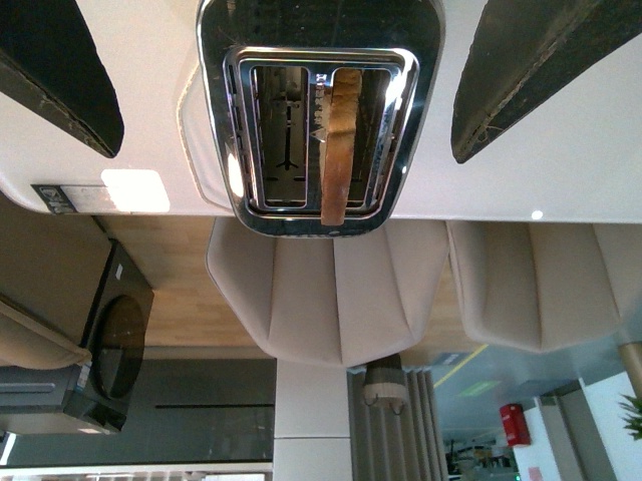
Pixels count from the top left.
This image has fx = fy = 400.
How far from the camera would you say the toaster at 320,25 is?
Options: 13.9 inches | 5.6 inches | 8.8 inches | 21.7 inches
8.8 inches
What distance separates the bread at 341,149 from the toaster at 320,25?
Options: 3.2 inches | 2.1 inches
3.2 inches
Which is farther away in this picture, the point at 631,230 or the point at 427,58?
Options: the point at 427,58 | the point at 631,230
the point at 631,230
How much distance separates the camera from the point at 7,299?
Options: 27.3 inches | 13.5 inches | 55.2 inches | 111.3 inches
55.2 inches
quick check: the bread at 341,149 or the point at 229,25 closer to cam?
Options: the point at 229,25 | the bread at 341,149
the point at 229,25
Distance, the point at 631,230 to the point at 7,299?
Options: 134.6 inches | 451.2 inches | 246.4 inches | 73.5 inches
73.5 inches
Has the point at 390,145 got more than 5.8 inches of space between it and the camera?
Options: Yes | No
Yes
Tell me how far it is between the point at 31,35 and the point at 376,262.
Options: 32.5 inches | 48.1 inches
32.5 inches
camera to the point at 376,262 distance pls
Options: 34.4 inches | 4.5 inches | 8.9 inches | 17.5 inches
34.4 inches
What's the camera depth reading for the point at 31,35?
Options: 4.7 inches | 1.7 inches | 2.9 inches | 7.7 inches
2.9 inches
